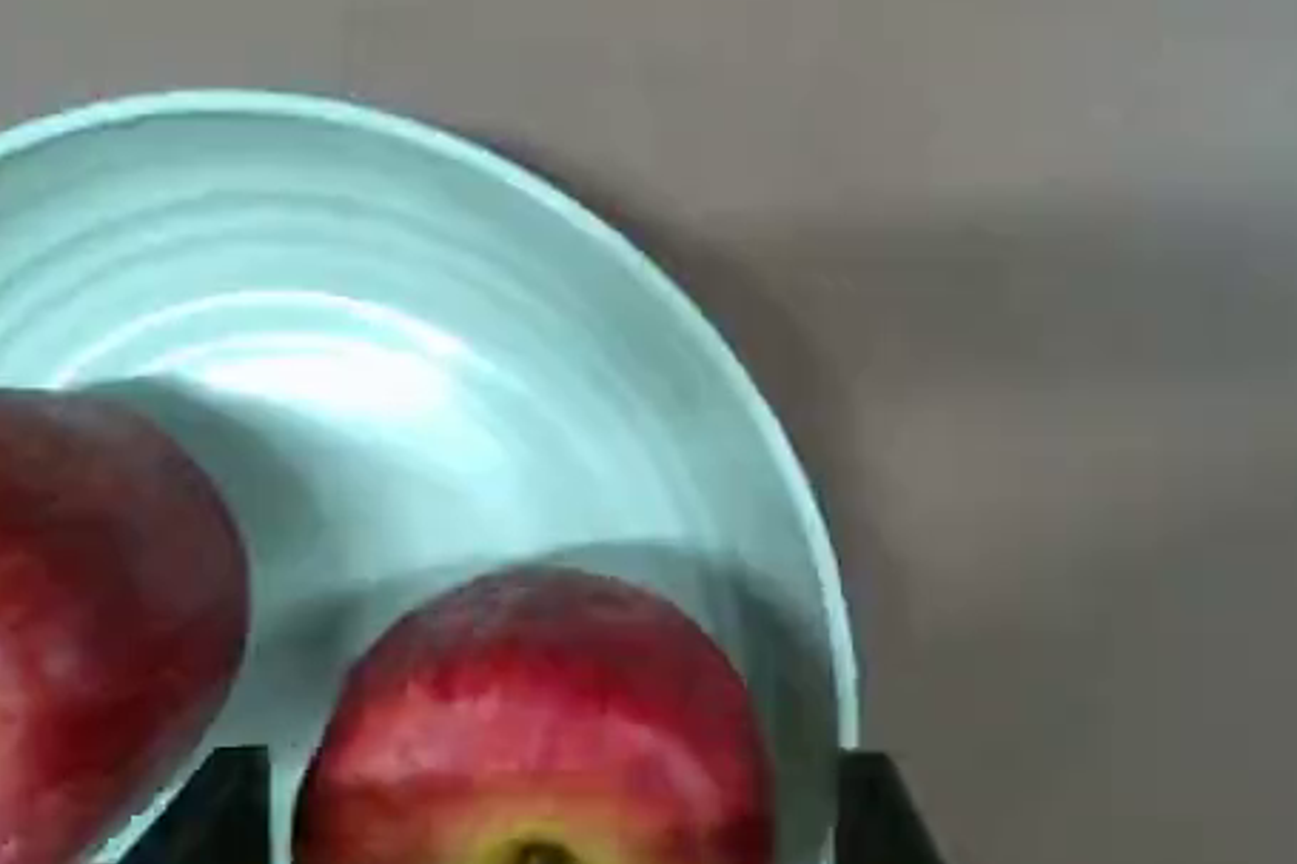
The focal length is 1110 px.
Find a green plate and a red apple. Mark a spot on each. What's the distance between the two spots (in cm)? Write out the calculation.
Green plate: pixel (434, 377), depth: about 19.0 cm
Red apple: pixel (537, 819), depth: about 14.0 cm
Gap in the image plane: about 6.2 cm
Depth gap = 19.0 - 14.0 = 5.0 cm
Total distance = sqrt(gap in the image plane^2 + depth gap^2) = sqrt(6.2^2 + 5.0^2) = 8.0 cm
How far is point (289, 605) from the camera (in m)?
0.197
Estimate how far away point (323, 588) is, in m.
0.196
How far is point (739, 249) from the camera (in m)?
0.192
